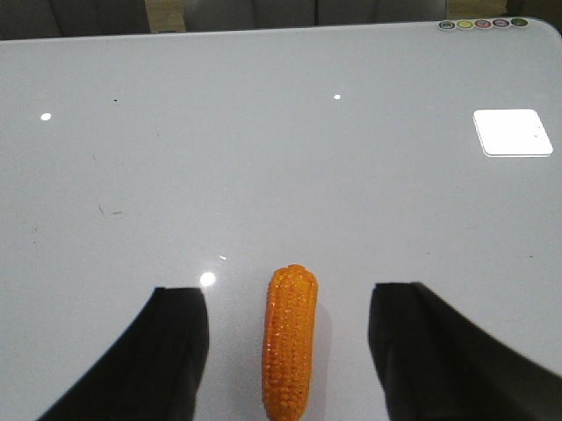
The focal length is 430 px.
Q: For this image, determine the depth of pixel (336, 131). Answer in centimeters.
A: About 57.0 cm from the camera.
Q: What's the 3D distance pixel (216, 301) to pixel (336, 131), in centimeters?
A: My estimate is 27.7 cm.
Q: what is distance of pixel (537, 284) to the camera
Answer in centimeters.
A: Around 41.1 cm.
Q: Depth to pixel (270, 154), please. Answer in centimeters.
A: Maybe 54.9 cm.
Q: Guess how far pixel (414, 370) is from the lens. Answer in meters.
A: 0.084 m or so.
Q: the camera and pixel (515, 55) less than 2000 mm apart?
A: yes
